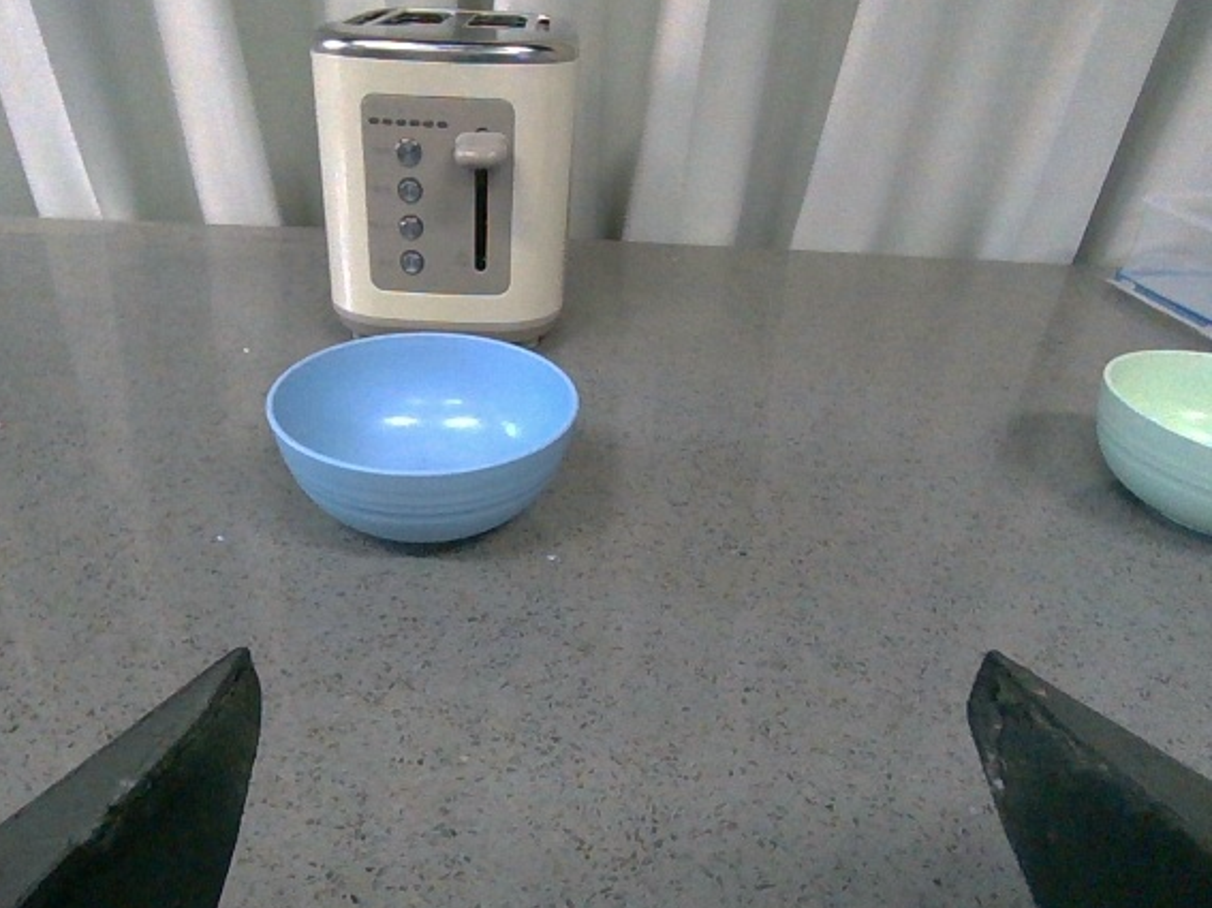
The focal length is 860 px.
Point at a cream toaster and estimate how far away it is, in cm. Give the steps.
Position in the image: (445, 105)
Opposite edges: (322, 167), (568, 179)
Size in the image = √((568 - 322)² + (179 - 167)²) = 246 px
True size ≈ 14.1 cm
Distance from the camera = focal length · true size / size in the image = 860 · 14.1 / 246 = 49.3 cm
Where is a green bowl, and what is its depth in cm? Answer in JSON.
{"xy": [1157, 392], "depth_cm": 45.4}
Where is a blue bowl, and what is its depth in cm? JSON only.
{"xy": [422, 436], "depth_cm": 43.0}
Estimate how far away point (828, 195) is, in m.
0.76
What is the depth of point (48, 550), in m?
0.36
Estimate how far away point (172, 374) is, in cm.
51.4
